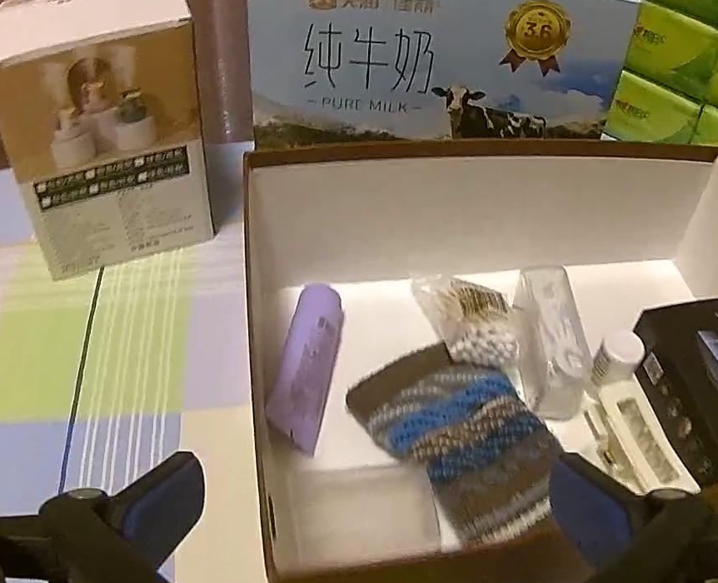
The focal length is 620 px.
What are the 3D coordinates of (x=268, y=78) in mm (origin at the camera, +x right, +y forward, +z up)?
(-66, 433, 156)

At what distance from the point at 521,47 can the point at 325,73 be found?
142 mm

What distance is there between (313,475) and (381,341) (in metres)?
0.11

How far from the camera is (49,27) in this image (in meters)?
0.33

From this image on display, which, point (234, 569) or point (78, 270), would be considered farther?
point (78, 270)

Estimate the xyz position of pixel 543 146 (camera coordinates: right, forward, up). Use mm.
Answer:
(118, 381, 94)

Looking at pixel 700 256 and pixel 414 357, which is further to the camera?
pixel 700 256

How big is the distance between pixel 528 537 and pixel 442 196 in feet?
0.82

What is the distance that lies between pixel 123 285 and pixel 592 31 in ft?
1.27

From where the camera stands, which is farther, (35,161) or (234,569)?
(35,161)

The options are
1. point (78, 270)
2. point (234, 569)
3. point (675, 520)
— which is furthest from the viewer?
point (78, 270)

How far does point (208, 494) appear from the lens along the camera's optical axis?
0.33 meters

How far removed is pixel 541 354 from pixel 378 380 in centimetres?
9.8

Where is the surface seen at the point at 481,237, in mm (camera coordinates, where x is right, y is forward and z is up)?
(86, 429, 38)

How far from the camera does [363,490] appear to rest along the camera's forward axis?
0.34 meters

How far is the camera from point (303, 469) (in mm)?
345

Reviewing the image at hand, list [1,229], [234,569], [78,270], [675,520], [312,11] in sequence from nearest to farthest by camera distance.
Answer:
[675,520] < [234,569] < [312,11] < [78,270] < [1,229]

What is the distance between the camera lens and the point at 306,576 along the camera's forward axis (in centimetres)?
19.1

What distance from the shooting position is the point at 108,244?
435 millimetres

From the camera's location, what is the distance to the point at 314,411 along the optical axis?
0.36 meters

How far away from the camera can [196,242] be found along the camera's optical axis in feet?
1.54

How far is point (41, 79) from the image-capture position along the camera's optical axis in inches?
12.84

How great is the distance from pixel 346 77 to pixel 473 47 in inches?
3.69
